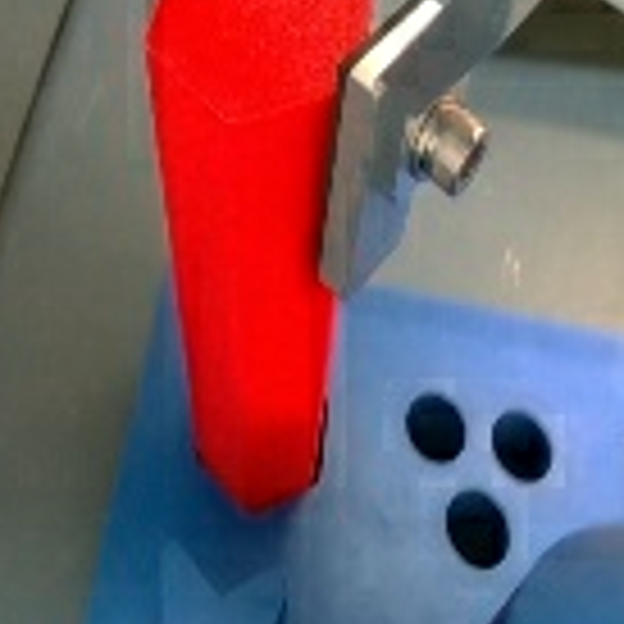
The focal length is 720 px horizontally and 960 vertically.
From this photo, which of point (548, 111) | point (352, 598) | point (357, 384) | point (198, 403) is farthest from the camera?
point (548, 111)

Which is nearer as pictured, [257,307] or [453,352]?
[257,307]

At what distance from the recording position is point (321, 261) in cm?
13.8

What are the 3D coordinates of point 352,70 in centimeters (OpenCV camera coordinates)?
(0.6, -2.7, 10.9)

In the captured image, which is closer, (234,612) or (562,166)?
(234,612)

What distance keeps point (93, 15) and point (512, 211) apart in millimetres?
228

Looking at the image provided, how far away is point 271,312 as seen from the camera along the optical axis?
0.145m

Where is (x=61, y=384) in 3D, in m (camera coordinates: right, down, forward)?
(-0.103, 0.023, 0.283)

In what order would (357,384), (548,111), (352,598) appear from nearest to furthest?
(352,598)
(357,384)
(548,111)

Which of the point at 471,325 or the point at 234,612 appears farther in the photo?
the point at 471,325

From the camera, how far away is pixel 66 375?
28.5cm

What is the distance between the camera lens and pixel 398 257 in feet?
1.059

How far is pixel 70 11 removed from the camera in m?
0.372

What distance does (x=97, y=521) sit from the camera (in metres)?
0.262

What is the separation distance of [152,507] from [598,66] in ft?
0.934

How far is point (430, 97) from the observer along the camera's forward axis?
11.5 cm

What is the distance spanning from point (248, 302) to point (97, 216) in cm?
20.1

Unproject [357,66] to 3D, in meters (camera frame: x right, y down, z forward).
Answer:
(0.007, -0.028, 0.109)

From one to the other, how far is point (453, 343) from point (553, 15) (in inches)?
6.93

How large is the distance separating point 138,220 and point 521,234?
6.80 inches

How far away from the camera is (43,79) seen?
351mm

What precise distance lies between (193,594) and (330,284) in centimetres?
6.2

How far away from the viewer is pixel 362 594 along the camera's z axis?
0.210 metres
